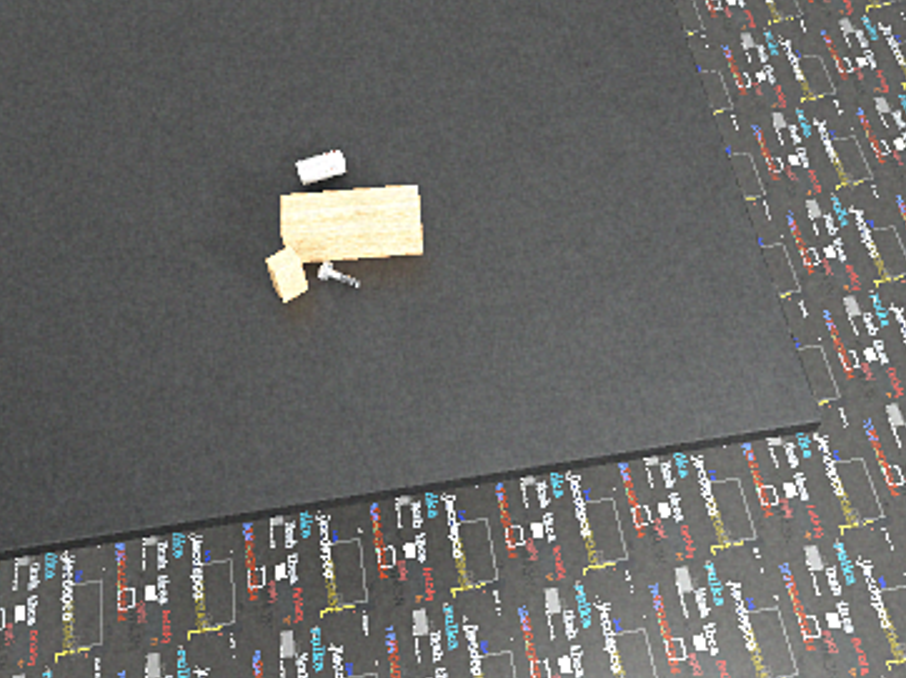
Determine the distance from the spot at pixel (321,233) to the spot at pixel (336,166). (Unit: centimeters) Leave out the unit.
11.2

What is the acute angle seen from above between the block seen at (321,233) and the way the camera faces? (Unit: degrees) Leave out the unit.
89

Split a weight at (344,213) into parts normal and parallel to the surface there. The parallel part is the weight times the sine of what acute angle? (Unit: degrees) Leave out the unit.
0

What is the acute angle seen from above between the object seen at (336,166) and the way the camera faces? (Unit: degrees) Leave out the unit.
73

